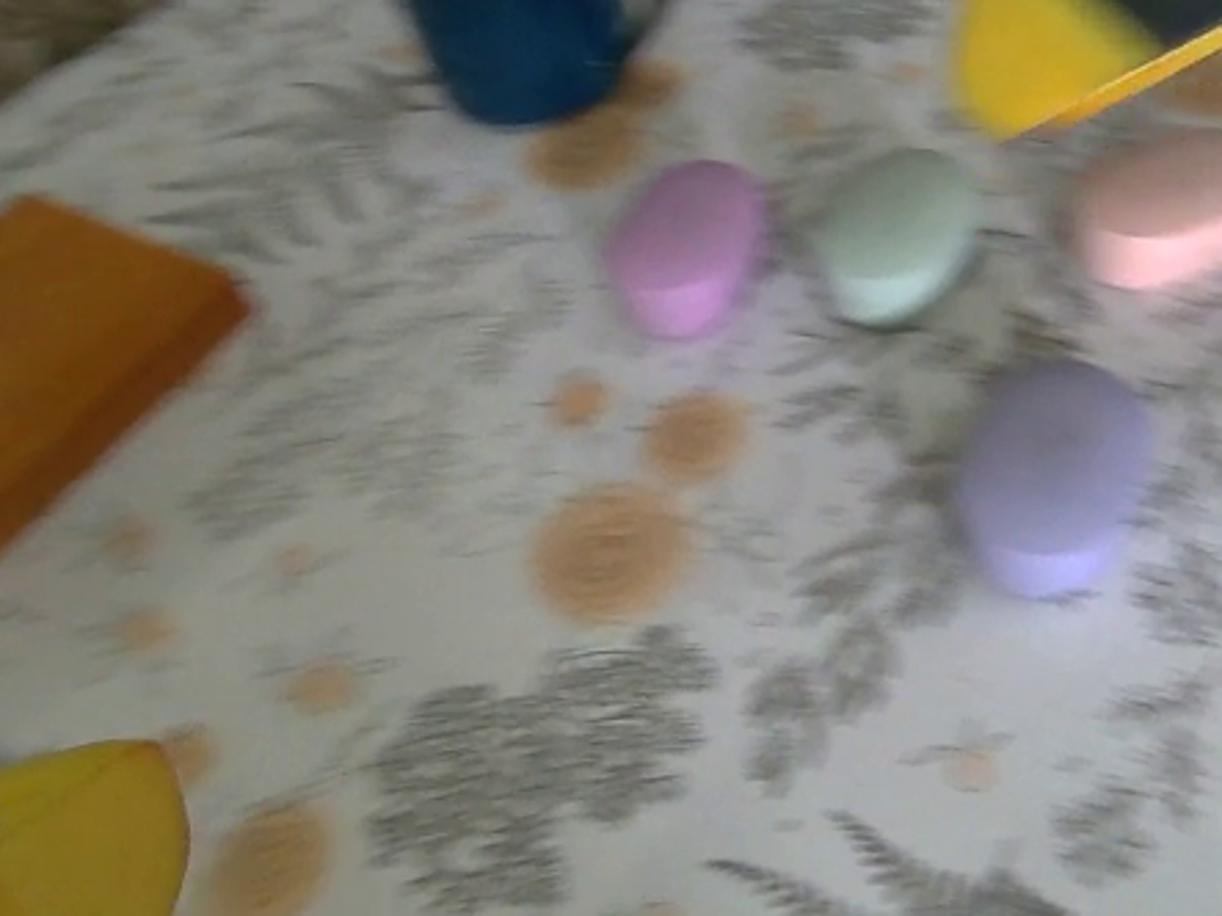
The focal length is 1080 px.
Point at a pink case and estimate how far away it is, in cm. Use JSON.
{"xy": [1179, 205], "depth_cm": 29.4}
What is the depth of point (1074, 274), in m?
0.32
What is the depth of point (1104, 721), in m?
0.23
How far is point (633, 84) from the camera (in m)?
0.42
